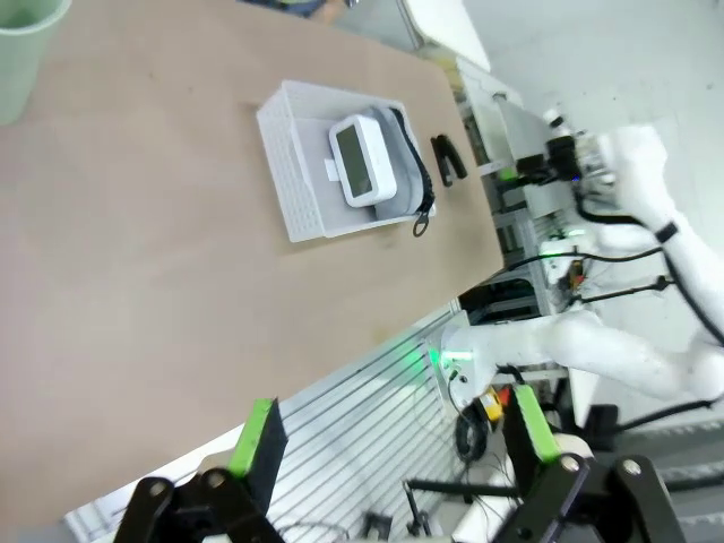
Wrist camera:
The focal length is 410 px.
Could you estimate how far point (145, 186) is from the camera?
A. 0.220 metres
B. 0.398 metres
B.
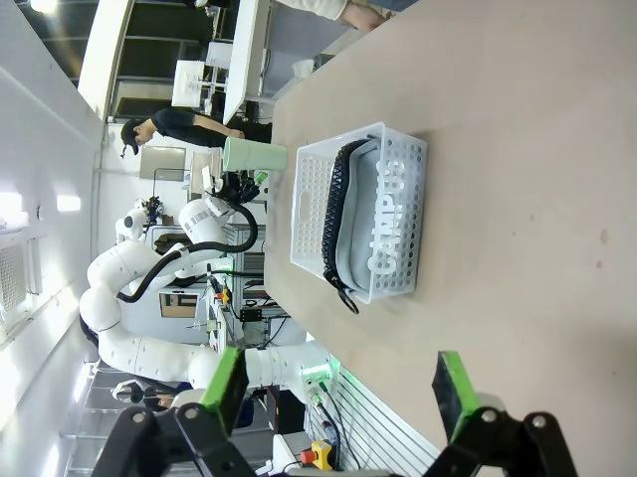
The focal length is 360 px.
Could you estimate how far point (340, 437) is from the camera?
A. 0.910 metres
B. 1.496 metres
A.
